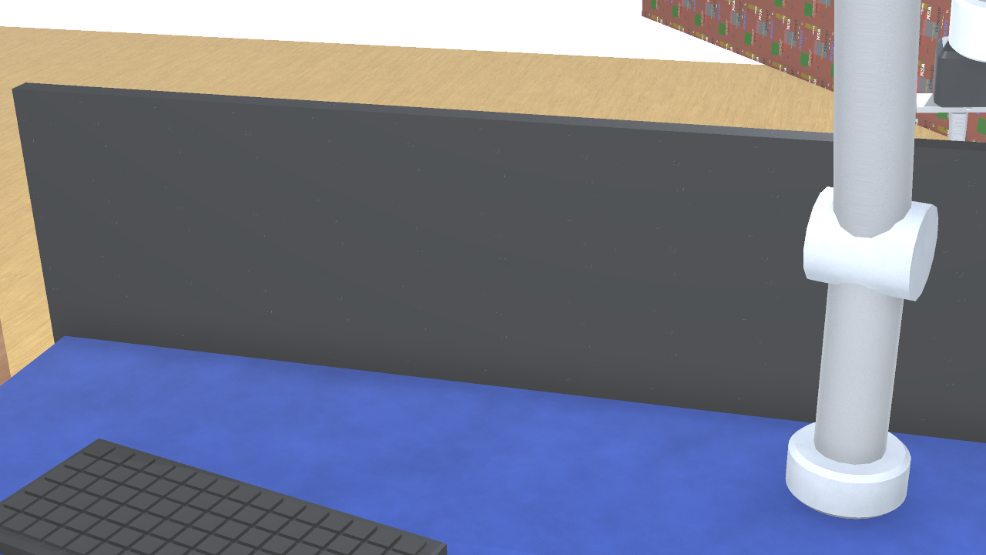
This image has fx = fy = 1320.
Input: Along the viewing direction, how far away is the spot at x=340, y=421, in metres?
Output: 1.032 metres
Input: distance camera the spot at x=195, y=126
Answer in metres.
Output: 1.060 metres
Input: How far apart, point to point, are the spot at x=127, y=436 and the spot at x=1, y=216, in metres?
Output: 2.791 metres
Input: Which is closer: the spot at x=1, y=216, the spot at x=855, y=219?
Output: The spot at x=855, y=219
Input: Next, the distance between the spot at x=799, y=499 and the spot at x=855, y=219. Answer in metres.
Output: 0.211 metres
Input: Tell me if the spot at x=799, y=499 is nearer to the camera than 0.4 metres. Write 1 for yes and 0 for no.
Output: 0
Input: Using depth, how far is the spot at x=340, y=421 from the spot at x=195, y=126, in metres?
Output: 0.264 metres
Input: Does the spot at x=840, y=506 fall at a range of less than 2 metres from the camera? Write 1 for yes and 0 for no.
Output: 1
